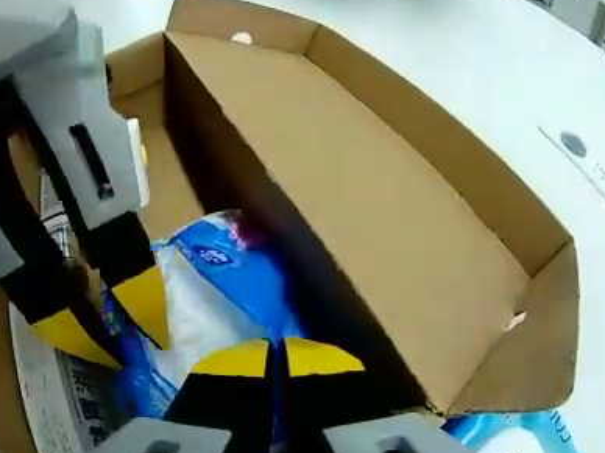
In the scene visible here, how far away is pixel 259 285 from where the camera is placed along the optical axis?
0.140 metres

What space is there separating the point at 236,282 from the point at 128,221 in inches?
2.11

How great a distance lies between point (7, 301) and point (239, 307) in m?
0.127

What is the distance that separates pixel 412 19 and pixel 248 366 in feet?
1.684

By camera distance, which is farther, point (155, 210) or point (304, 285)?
point (155, 210)

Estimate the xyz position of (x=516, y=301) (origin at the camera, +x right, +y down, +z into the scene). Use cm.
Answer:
(11.6, 4.3, 14.7)

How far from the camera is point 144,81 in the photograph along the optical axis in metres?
0.230

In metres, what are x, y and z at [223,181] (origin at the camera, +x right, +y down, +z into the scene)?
(-0.047, -0.027, 0.192)

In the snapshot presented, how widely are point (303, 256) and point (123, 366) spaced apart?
96mm

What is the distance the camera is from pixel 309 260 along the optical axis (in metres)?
0.124

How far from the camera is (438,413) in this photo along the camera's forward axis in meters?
0.079

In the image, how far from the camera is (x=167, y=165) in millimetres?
246

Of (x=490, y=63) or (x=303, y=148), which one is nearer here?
(x=303, y=148)

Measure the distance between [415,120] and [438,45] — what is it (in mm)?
227

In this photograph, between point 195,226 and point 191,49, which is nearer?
point 195,226

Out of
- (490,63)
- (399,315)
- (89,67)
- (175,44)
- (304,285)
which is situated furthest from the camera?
(490,63)

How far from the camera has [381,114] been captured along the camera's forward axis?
0.252 m

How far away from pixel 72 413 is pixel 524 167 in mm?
357

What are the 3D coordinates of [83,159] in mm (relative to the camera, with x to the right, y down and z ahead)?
(-70, -20, 87)

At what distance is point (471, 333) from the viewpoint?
0.363 ft

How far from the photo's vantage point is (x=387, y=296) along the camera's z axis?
105mm

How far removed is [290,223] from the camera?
127 millimetres

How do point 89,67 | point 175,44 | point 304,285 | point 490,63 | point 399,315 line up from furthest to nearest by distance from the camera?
point 490,63
point 175,44
point 304,285
point 399,315
point 89,67
